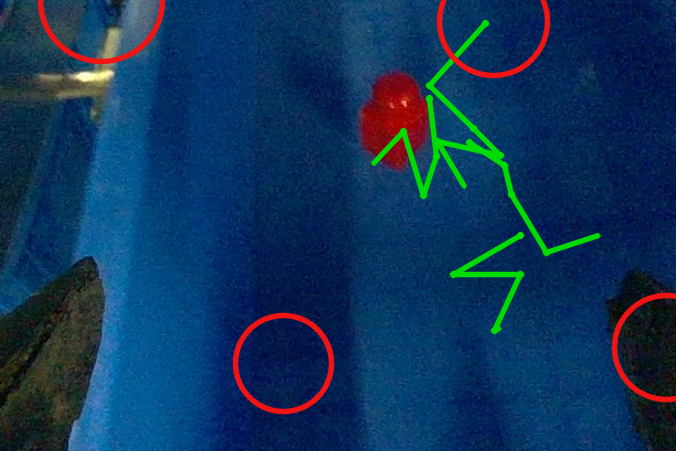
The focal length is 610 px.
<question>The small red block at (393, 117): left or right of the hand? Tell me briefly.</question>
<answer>My answer: right.</answer>
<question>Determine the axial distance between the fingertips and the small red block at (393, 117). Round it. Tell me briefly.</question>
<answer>24 cm forward.</answer>
